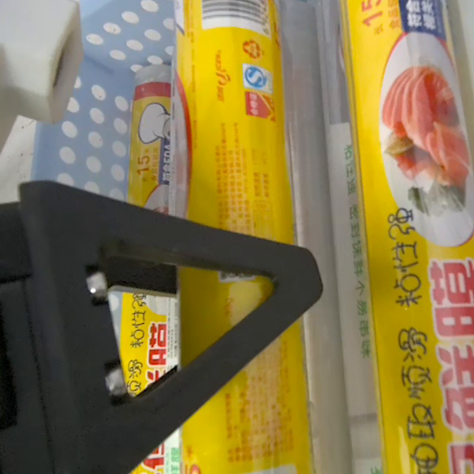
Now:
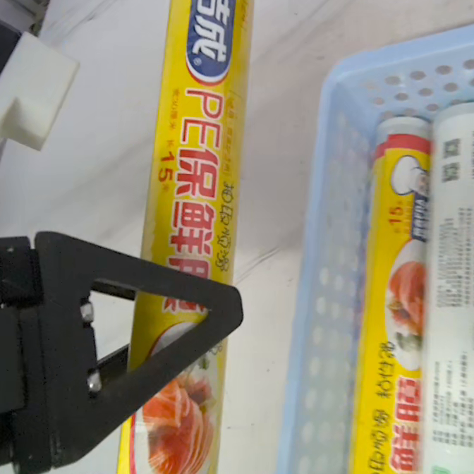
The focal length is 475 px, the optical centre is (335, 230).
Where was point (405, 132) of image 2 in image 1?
[147, 81]
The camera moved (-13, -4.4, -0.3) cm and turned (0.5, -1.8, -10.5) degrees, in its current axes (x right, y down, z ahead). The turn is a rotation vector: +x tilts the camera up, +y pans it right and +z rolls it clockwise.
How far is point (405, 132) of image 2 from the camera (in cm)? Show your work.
In image 1: (147, 81)
Lens distortion: small, but non-square pixels can throw off triangulation
Estimated depth ~ 29.7 cm
